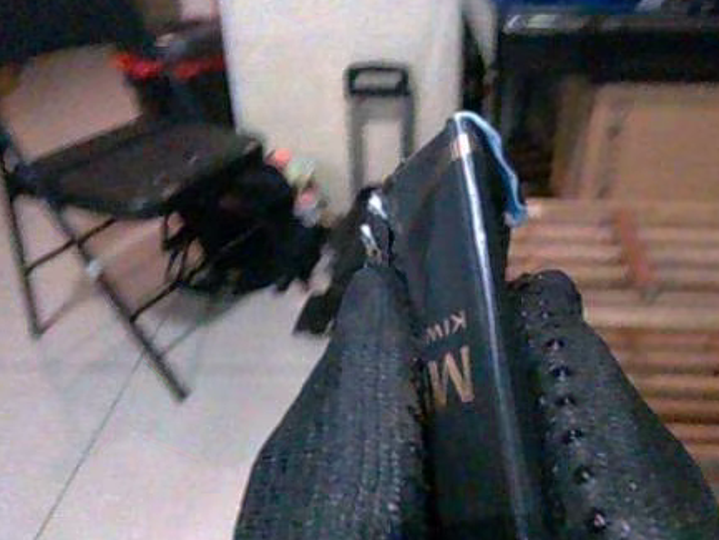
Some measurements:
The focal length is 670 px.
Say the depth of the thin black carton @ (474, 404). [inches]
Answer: 2.7 inches.
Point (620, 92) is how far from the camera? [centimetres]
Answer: 82.9 centimetres.
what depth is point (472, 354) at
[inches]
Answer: 2.8 inches.
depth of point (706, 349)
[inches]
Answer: 34.2 inches.
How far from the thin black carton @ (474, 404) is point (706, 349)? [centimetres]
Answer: 92.4 centimetres.
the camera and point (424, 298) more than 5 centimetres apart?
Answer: Yes.
